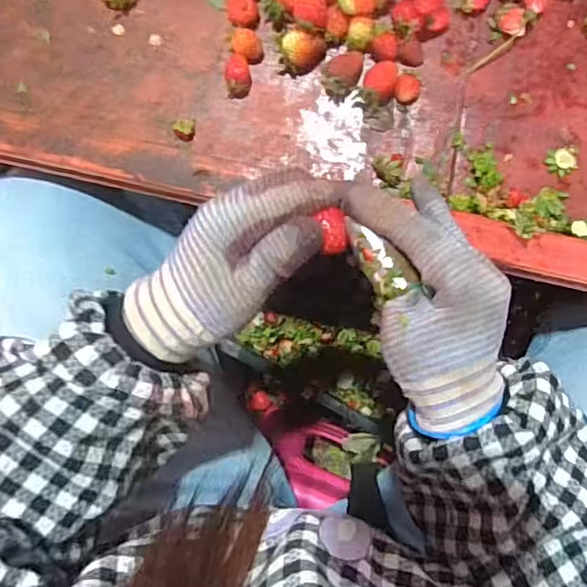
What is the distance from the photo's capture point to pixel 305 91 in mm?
432

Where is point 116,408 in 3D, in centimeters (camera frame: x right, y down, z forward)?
(-9.2, 6.2, 33.0)

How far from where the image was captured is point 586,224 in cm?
40.4

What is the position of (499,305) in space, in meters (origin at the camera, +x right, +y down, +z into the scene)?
(0.102, 0.006, 0.265)

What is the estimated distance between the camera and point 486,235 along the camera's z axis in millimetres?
392

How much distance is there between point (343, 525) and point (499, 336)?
13.1 cm

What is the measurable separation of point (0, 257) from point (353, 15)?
32.0cm

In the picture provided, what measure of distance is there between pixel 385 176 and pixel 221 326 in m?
0.18

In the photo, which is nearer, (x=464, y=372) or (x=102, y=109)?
(x=464, y=372)

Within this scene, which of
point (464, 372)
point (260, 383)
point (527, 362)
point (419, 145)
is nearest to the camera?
point (464, 372)

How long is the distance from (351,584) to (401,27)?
0.37m

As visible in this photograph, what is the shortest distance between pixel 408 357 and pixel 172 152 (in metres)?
0.24

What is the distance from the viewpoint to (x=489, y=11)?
1.373 feet

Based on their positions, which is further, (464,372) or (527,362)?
(527,362)

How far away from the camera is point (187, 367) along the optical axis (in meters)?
0.36

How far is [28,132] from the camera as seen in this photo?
1.411 ft

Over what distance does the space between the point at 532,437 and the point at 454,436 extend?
39 mm

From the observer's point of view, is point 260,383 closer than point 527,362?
No

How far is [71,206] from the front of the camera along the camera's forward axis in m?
0.48

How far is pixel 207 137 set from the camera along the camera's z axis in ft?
1.43

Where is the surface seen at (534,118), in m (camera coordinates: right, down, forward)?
(0.189, -0.137, 0.413)

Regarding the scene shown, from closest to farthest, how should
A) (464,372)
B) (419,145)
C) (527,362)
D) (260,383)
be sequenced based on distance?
(464,372) → (527,362) → (419,145) → (260,383)

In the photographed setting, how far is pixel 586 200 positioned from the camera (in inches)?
16.05
